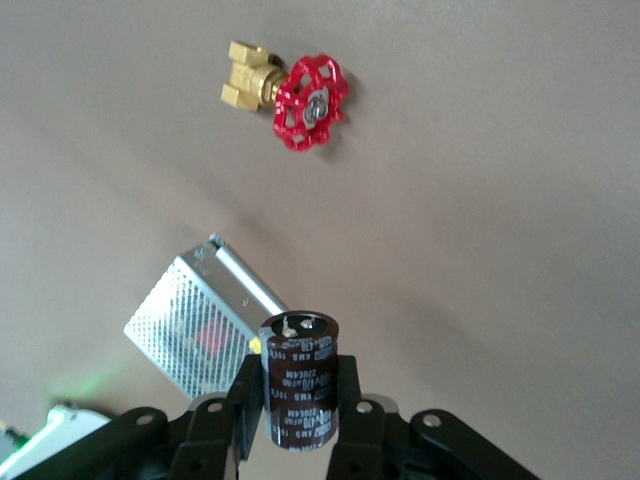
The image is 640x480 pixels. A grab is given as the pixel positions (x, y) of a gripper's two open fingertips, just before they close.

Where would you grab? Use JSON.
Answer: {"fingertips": [[299, 166], [327, 31]]}

